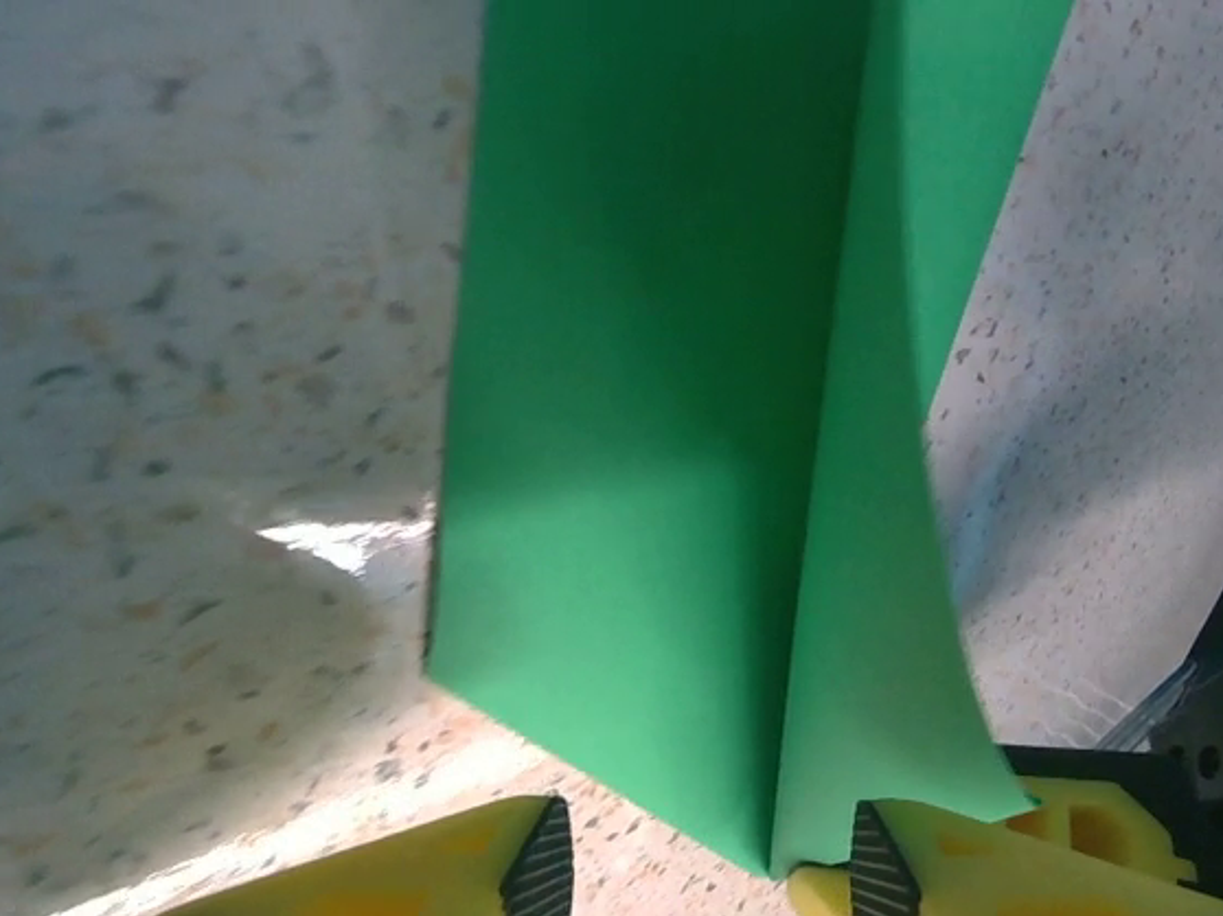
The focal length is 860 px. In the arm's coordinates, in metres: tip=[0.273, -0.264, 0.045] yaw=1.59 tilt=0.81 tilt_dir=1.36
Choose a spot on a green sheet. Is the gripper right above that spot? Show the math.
Green sheet: at (658, 246)
Where the gripper would land: (530, 679)
Gap right in the image ≈ 0.025 m
Gap up in the image ≈ 0.052 m
Image right, in the arm's axes = (cos(yaw), sin(yaw)) = (cos(1.59), sin(1.59)) = (-0.019, 1.000)
Image up, in the arm's axes = (-sin(yaw), cos(yaw)) = (-1.000, -0.019)
Move = gap right × image right + gap up × image up = 0.025 × (-0.019, 1.000) + 0.052 × (-1.000, -0.019) = (-0.052, 0.024) m
Target = tip + move = (0.273, -0.264) + (-0.052, 0.024) = (0.221, -0.240) m
Length of the move = √((-0.052)² + 0.024²) = 0.057 m
Lined up (within 0.02 m)? 0.057 ≥ 0.02, so no
